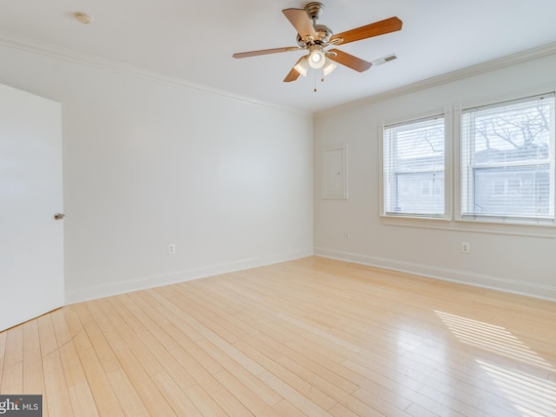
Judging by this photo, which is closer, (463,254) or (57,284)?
(57,284)

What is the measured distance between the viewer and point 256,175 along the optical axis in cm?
454

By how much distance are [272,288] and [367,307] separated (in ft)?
3.78

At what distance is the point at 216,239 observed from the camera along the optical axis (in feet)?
13.5

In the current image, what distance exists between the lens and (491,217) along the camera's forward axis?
3233mm

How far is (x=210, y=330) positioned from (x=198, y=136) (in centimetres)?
252

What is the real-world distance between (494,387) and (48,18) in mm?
4104

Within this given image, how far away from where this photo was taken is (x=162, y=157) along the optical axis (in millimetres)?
3602

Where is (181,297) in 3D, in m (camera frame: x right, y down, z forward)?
(-1.06, 0.97, 3.21)

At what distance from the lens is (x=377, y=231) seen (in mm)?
4339

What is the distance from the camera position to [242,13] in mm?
2302

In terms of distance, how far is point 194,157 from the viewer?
12.7ft

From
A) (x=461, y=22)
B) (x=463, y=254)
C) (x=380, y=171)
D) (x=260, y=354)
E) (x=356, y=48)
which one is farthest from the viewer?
(x=380, y=171)

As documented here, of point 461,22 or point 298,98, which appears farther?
point 298,98

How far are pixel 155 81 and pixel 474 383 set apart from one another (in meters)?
4.09

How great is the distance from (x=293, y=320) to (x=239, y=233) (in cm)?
203

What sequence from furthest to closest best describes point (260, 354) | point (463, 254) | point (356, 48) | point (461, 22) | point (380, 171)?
1. point (380, 171)
2. point (463, 254)
3. point (356, 48)
4. point (461, 22)
5. point (260, 354)

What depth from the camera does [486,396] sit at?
1543mm

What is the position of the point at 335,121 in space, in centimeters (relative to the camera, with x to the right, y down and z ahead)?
(98, -148, 488)

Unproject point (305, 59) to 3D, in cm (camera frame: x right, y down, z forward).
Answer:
(23, -126, 243)

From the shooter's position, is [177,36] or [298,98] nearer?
[177,36]

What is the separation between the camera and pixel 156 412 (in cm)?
149

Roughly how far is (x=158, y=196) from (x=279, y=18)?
2391mm
